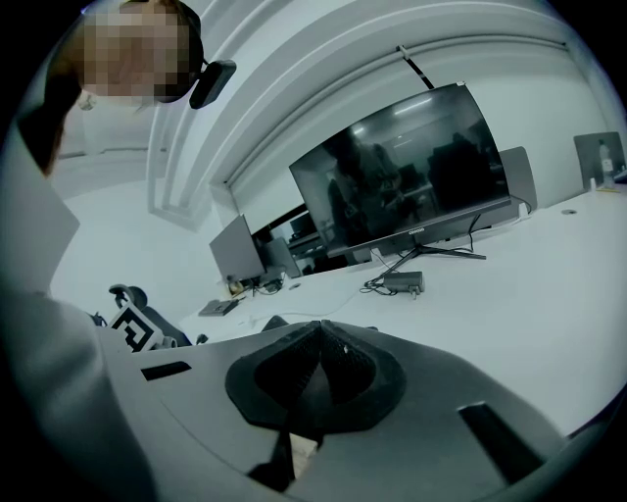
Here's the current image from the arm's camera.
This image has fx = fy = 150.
Of the large dark monitor near <411, 180> and pixel <245, 164>, which is a longer way from the camera?
Pixel <245, 164>
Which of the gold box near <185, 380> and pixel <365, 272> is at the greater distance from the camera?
No gold box visible
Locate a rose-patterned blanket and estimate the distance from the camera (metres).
Not in view
